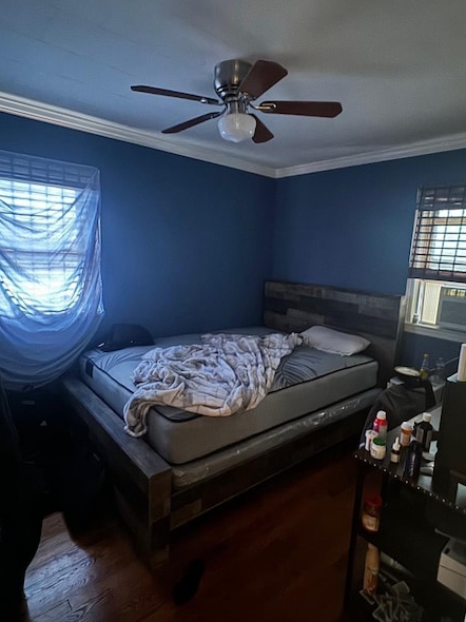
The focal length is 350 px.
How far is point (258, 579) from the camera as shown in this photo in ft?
5.65

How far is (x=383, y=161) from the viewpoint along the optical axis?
10.6 feet

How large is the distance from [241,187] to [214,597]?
3.56m

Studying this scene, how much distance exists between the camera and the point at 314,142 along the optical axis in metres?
3.07

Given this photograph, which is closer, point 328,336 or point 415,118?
point 415,118

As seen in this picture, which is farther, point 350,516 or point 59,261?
point 59,261

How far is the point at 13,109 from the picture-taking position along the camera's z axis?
257 cm

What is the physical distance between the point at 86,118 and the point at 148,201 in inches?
30.8

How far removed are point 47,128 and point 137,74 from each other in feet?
3.63

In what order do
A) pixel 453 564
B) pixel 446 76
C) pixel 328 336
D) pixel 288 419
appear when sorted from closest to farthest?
pixel 453 564, pixel 446 76, pixel 288 419, pixel 328 336

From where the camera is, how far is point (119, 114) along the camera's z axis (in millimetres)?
2717

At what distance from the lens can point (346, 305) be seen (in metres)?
3.53

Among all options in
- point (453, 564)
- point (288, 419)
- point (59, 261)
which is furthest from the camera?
point (59, 261)

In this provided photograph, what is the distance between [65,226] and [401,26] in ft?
8.18

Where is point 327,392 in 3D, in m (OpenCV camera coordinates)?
(0.72, 0.62, 2.64)

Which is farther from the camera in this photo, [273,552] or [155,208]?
[155,208]

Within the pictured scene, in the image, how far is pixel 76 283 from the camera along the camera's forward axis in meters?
2.94

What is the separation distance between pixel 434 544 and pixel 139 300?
2840 mm

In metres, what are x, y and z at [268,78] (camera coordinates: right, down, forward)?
(0.17, -1.05, 1.59)

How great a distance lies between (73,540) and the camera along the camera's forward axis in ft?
6.46

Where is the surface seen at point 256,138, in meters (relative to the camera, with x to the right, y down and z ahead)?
(0.16, -1.12, 2.29)

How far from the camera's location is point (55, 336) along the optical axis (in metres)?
2.83

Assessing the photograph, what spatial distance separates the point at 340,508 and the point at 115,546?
1.34 meters
